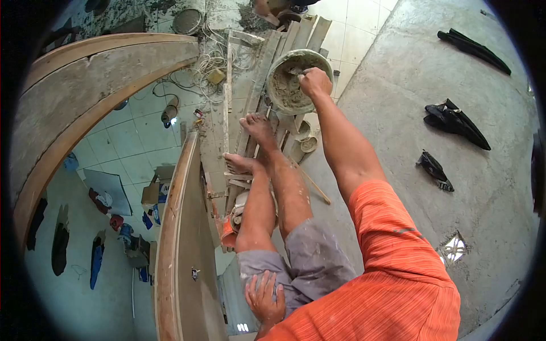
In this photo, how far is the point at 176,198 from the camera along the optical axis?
103.5 cm

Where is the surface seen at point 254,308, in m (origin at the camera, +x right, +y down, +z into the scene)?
(-0.063, 0.373, 0.374)

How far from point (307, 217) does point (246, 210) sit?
25.6 cm

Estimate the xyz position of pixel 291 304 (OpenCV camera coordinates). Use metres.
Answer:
(0.039, 0.371, 0.393)

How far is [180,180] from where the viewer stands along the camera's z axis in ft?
3.806

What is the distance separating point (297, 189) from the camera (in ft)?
1.716

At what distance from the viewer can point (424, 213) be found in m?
0.939

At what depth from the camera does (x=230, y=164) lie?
81.1cm

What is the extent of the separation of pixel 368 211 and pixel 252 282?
380mm

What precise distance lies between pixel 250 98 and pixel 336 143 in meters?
0.468

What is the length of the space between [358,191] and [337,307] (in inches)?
6.56

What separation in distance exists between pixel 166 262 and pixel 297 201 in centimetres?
77.3

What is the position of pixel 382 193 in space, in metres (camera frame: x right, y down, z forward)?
(0.148, 0.029, 0.214)

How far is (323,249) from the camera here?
399 mm

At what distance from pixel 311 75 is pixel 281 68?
20.0 cm

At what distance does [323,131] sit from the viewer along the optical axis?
0.367m

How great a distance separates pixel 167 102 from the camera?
4.680ft

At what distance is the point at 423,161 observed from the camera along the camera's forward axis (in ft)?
3.183
